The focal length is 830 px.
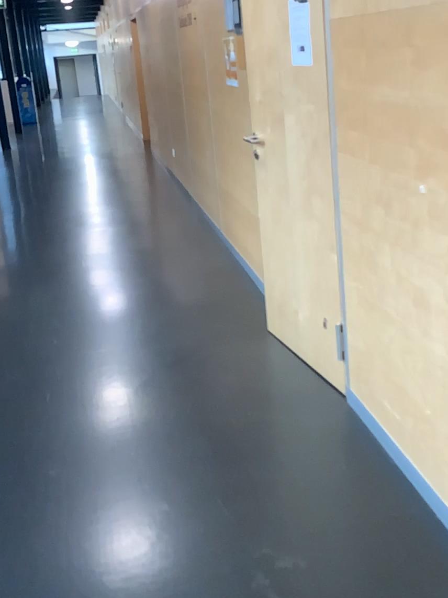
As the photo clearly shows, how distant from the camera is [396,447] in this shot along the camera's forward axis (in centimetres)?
299

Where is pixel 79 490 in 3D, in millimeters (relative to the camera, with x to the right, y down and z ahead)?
(-508, 672, 3007)

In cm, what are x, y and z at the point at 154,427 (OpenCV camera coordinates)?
(-28, 52, 343)

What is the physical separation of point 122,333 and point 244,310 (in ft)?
2.35

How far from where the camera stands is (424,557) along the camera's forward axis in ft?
8.07

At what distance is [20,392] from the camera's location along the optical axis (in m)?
3.91

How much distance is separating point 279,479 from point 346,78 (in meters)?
1.45

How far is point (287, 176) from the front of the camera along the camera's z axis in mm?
3827

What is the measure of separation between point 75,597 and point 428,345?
4.14 ft

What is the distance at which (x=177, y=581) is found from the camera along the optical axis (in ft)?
8.08

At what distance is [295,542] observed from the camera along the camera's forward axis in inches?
102

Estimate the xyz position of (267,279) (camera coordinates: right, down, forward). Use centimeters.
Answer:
(23, -10, 428)

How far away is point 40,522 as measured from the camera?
2840 mm

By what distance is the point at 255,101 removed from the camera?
3.88 m

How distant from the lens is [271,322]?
434cm
